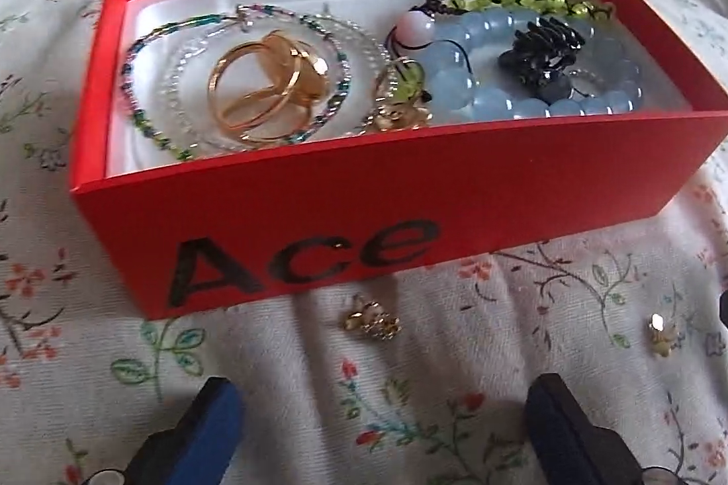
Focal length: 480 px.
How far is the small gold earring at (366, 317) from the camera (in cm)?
12.9
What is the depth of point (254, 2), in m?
0.136
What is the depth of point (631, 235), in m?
0.160
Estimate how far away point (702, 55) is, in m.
0.264
